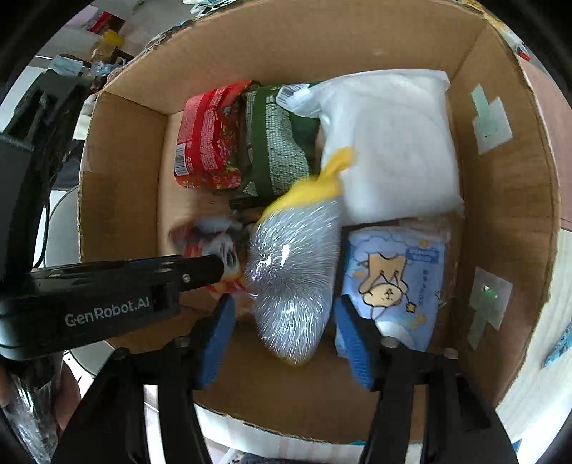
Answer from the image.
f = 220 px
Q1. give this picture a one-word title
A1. unpacking

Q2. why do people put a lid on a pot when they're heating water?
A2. a lid keeps the heat and steam in, so the water boils faster.

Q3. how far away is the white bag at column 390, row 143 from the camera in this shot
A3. 93 millimetres

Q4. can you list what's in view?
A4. there's a brown box with a red pack, a dark green pack, a white bag, a blue pack with a cartoon animal, and a silver and yellow item, plus a black gripper.

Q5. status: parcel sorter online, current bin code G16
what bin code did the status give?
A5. the current bin code is G16.

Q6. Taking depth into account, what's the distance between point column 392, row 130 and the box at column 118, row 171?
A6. 241 millimetres

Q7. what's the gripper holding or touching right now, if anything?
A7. it seems to be holding a shiny silver item with a yellow top, right between its black fingers.

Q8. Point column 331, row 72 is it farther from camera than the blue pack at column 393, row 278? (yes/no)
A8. yes

